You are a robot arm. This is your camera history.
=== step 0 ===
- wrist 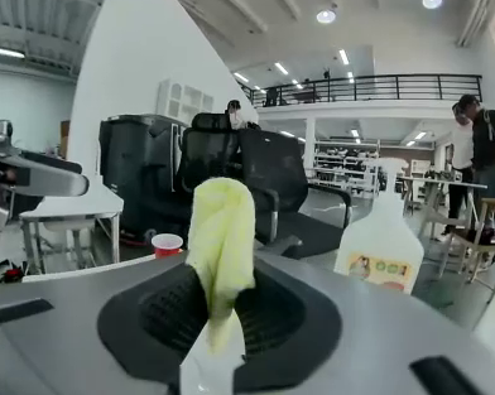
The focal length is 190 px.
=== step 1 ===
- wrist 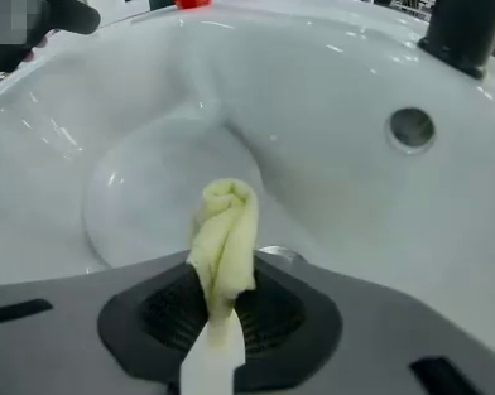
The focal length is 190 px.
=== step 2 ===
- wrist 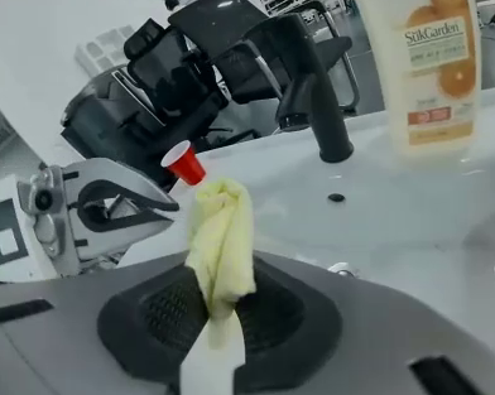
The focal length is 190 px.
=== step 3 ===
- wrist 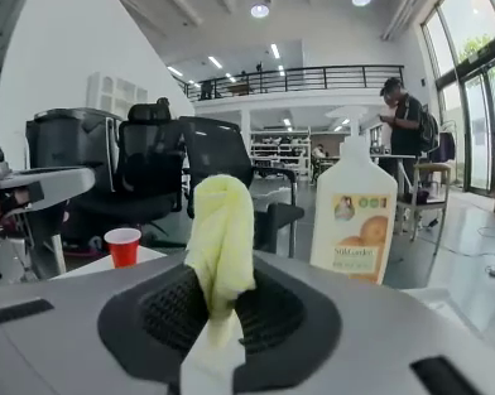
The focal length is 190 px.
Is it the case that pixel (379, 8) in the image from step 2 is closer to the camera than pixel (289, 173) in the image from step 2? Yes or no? yes
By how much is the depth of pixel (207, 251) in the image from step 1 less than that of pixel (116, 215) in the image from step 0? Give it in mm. 724 mm
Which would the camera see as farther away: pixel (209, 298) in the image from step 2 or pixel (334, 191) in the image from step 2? pixel (334, 191) in the image from step 2
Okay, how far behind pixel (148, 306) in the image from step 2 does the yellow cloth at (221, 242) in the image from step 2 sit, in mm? 38 mm
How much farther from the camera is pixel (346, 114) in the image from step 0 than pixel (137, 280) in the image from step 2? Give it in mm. 4876 mm
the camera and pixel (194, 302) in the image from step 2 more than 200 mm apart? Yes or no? no
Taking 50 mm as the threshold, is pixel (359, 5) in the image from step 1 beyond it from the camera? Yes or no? yes
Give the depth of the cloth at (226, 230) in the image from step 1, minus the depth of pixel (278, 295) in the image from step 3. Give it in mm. 23 mm
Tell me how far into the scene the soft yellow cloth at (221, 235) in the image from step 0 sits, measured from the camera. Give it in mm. 99 mm
